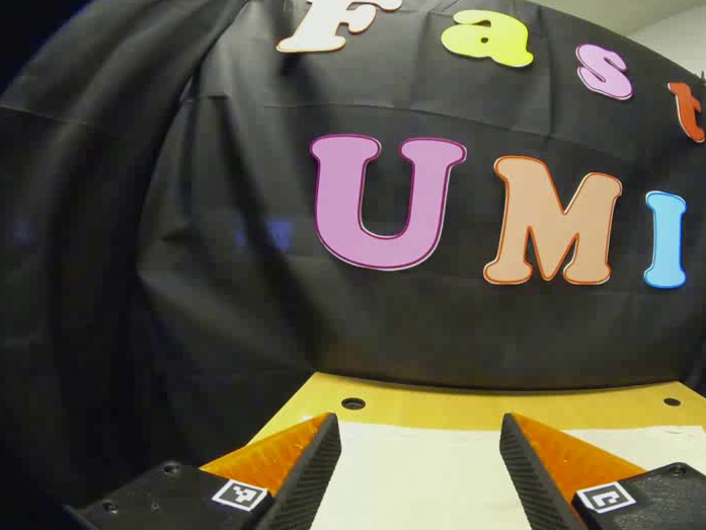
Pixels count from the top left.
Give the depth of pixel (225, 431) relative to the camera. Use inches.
28.2 inches.

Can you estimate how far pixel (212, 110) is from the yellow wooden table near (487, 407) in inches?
39.8 inches.

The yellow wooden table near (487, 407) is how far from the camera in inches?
22.6 inches.

